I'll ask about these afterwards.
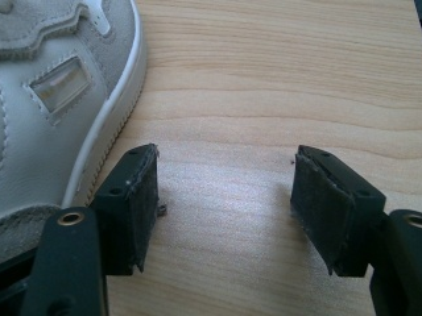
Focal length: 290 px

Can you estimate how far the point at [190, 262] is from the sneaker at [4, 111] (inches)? 2.8 inches
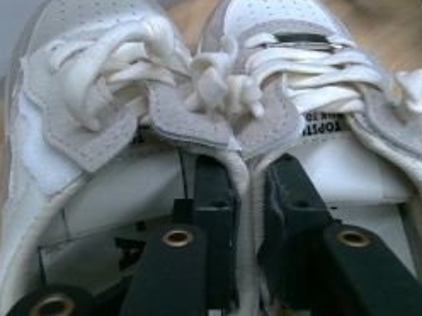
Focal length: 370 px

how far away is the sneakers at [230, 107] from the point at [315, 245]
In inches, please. 1.7 inches
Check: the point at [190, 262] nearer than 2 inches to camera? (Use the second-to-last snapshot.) no
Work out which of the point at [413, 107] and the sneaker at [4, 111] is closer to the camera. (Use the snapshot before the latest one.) the sneaker at [4, 111]
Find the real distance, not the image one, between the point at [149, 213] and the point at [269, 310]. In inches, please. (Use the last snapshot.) 1.5 inches
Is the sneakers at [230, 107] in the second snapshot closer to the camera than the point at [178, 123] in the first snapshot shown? yes
